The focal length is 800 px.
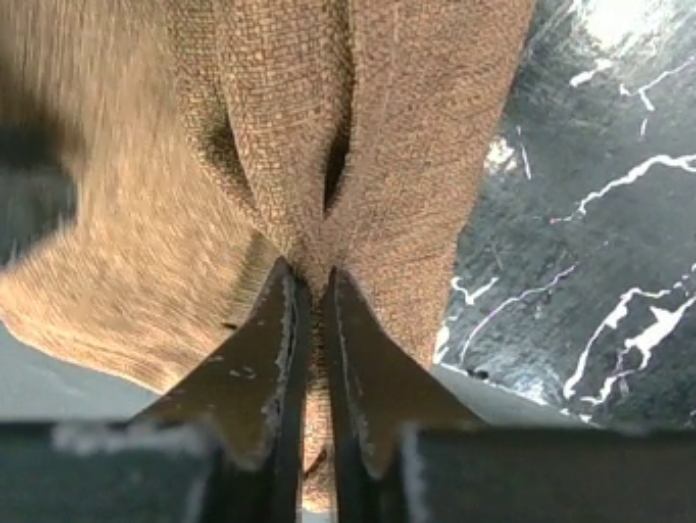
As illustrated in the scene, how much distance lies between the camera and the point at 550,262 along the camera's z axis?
195 mm

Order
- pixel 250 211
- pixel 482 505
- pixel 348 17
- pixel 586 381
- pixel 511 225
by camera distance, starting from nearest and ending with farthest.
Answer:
pixel 482 505, pixel 348 17, pixel 250 211, pixel 511 225, pixel 586 381

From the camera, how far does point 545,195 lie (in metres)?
0.181

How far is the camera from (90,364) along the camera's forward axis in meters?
0.192

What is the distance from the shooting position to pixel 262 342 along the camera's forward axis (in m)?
0.106

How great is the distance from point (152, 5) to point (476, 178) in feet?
0.210

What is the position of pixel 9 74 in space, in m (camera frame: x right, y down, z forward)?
(-0.062, -0.034, 0.141)

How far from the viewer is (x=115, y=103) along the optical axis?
142 millimetres

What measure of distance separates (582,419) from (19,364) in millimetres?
159

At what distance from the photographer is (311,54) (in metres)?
0.112

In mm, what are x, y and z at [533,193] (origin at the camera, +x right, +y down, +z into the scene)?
(42, -16, 180)

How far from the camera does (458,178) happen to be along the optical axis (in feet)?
0.461

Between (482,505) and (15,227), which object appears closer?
(482,505)

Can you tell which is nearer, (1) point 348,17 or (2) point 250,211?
(1) point 348,17

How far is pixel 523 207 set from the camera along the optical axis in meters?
0.183

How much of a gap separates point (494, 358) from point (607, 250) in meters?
0.045

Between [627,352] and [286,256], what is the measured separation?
0.121 meters

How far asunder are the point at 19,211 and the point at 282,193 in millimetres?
47

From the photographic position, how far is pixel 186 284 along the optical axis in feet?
0.561

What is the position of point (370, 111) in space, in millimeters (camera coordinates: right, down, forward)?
(3, -23, 120)

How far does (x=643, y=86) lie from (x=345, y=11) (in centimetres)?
8.0

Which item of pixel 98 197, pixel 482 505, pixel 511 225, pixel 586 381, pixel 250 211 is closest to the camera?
pixel 482 505

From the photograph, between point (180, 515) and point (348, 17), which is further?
point (348, 17)
